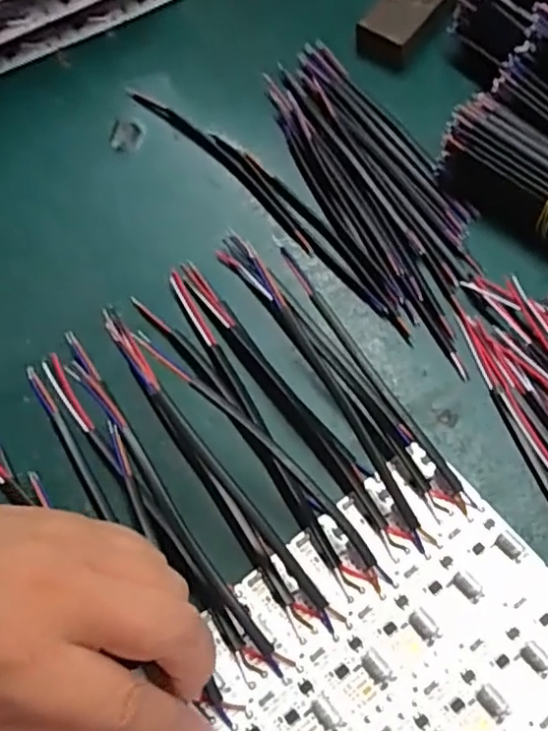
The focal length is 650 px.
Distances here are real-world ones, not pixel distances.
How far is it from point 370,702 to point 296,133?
292 mm

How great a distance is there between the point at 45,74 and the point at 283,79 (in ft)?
0.434

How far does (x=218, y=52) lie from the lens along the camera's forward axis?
428 mm

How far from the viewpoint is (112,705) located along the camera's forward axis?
19.7cm

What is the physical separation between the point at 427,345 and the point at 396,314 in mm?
21

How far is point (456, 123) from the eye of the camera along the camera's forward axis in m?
0.329

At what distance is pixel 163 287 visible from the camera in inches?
13.24

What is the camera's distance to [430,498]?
0.886 feet

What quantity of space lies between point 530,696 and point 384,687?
2.32 inches

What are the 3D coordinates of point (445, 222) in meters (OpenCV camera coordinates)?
(0.089, -0.068, 0.335)

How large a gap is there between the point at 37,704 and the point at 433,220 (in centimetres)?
27.1

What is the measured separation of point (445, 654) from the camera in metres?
0.236

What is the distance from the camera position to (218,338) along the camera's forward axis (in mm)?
319

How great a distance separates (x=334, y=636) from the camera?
0.809 feet

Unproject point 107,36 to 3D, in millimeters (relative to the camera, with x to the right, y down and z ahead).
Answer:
(-85, -176, 435)

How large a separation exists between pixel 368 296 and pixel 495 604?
6.26 inches

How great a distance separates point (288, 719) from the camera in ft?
0.764

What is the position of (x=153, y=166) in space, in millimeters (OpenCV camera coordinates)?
(-55, -96, 380)
